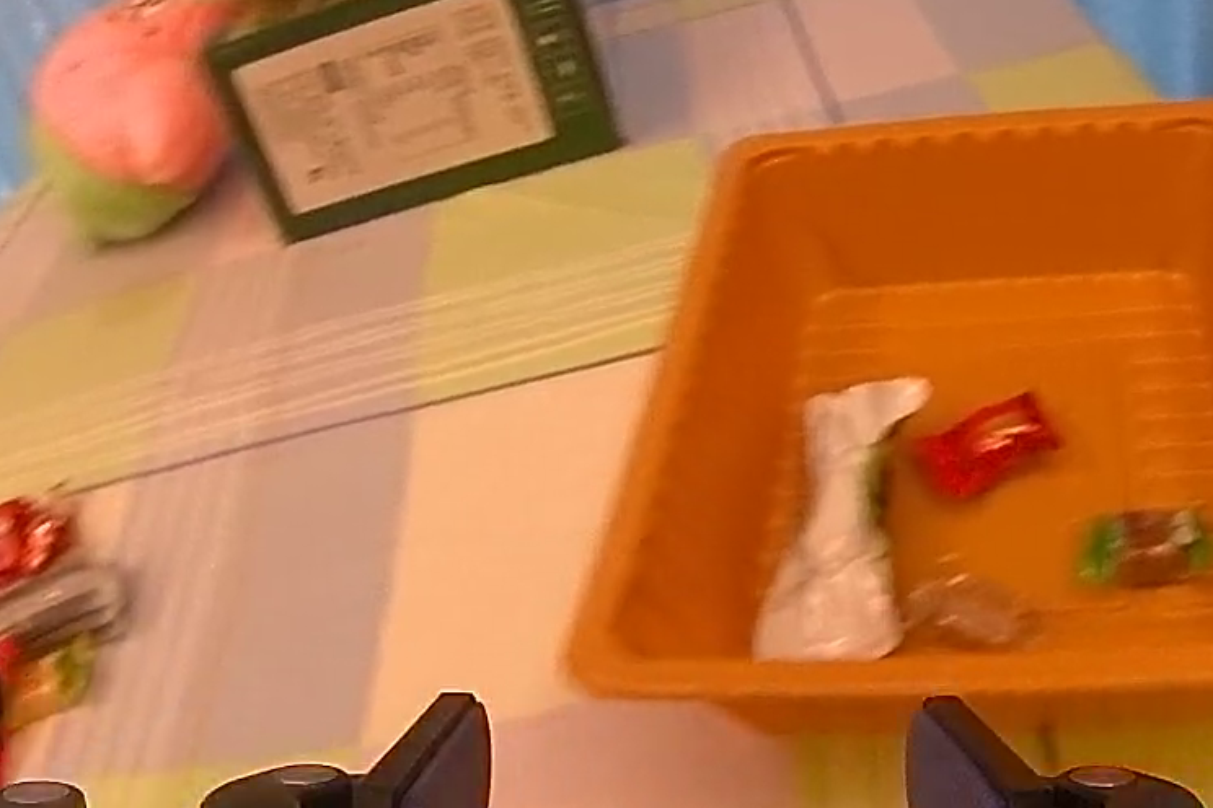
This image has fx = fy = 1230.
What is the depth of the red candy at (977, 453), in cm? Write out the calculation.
Physical span ≈ 4.8 cm
Edges: (924, 478), (1051, 419)
Apparent span = sqrt((1051 - 924)^2 + (478 - 419)^2) = 140 px
Distance from the camera = focal length * physical span / apparent span = 1230 * 4.8 / 140 = 42.2 cm
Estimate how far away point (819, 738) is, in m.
0.360
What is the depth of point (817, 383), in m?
0.477
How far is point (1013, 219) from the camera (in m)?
0.482
